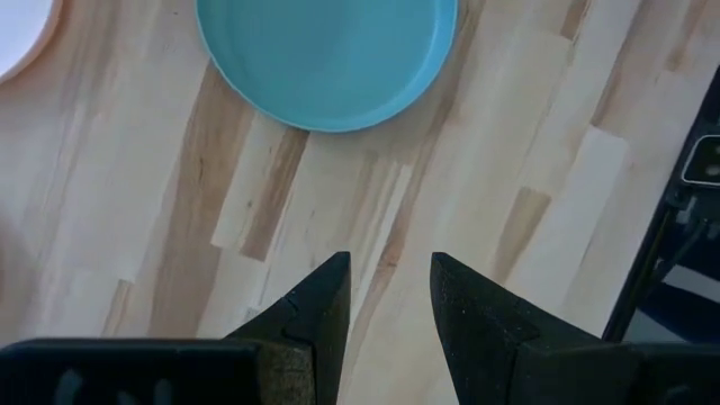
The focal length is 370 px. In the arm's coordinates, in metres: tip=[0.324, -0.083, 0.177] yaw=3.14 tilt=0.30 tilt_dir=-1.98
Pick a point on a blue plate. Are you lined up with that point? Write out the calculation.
Blue plate: pixel (331, 62)
Going straight down, the gripper lands at: (347, 213)
Gap right in the picture ≈ -0.012 m
Gap up in the picture ≈ 0.117 m
Picture right, in the arm's axes = (cos(yaw), sin(yaw)) = (cos(3.14), sin(3.14)) = (-1.000, 0.002)
Picture up, in the arm's axes = (-sin(yaw), cos(yaw)) = (-0.002, -1.000)
Move = gap right × picture right + gap up × picture up = -0.012 × (-1.000, 0.002) + 0.117 × (-0.002, -1.000) = (0.012, -0.117) m
Target = tip + move = (0.324, -0.083) + (0.012, -0.117) = (0.336, -0.200) m
Length of the move = √(0.012² + (-0.117)²) = 0.118 m
Lined up (within 0.02 m)? 0.118 ≥ 0.02, so no
